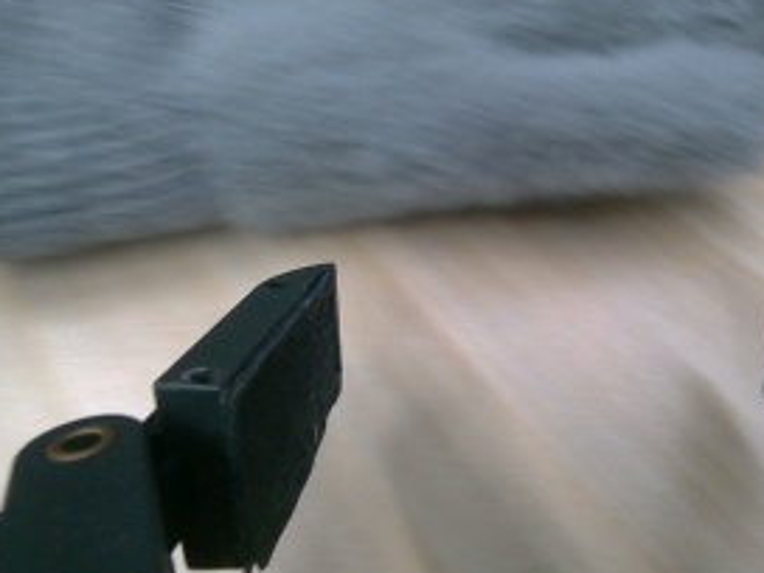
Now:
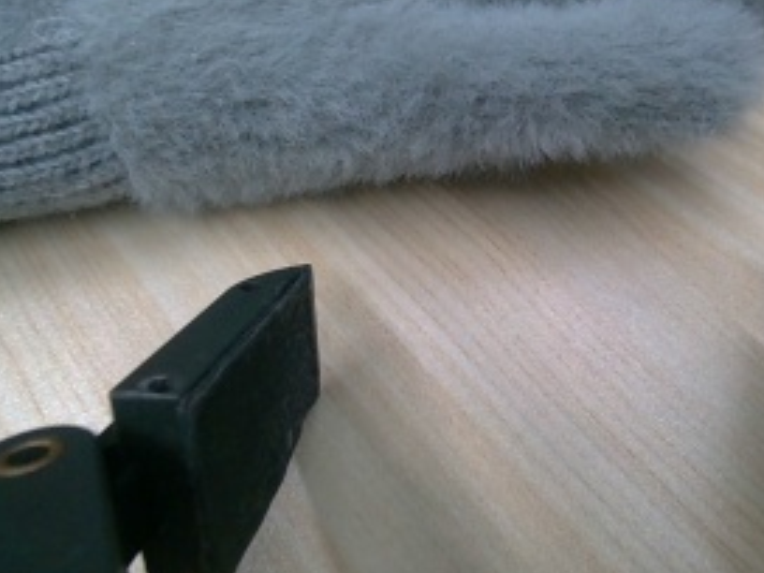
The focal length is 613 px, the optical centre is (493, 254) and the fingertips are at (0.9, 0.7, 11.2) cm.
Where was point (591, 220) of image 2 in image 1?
[630, 245]
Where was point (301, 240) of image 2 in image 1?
[373, 260]
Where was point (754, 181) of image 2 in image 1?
out of view
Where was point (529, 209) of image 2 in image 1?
[573, 234]
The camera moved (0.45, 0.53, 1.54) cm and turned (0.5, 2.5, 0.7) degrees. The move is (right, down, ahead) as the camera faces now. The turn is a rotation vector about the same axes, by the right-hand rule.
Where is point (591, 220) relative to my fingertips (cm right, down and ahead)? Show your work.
In image 1: (630, 245)
Lens distortion: small
Without the rotation = (630, 245) rotated by (-0.5, -2.5, -0.7) degrees = (602, 249)
Parallax in y = 249 − 220 = 29 px
Pixels from centre = 249 − 254 = -5 px
Depth = (focal length × move down − pixels from centre × move ahead) / parallax = (613 × 0.53 − (-5) × 1.54) / 29 = (324.89 − (-7.7)) / 29 = 332.59 / 29 = 11.5 cm
Right of the camera = (x − centre x) × depth / focal length = (591 − 493) × 11.5 / 613 = 1.8 cm
Down from the camera = (y − centre y) × depth / focal length = (220 − 254) × 11.5 / 613 = -0.6 cm
From the fingertips = (right, down, depth) − fingertips = (1.8, -0.6, 11.5) − (0.9, 0.7, 11.2) = (0.9, -1.3, 0.3) cm
Between the fingers? maybe
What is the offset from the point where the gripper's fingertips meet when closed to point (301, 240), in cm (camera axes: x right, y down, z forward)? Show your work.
In image 1: (373, 260)
Lens distortion: small
Without the rotation = (373, 260) rotated by (-0.5, -2.5, -0.7) degrees = (345, 267)
Parallax in x = 345 − 301 = 44 px
Pixels from centre = 345 − 493 = -148 px
Depth = (focal length × move right − pixels from centre × move ahead) / parallax = (613 × 0.45 − (-148) × 1.54) / 44 = (275.85 − (-227.92)) / 44 = 503.77 / 44 = 11.4 cm
Right of the camera = (x − centre x) × depth / focal length = (301 − 493) × 11.4 / 613 = -3.6 cm
Down from the camera = (y − centre y) × depth / focal length = (240 − 254) × 11.4 / 613 = -0.3 cm
From the fingertips = (right, down, depth) − fingertips = (-3.6, -0.3, 11.4) − (0.9, 0.7, 11.2) = (-4.5, -1.0, 0.2) cm
Between the fingers? maybe
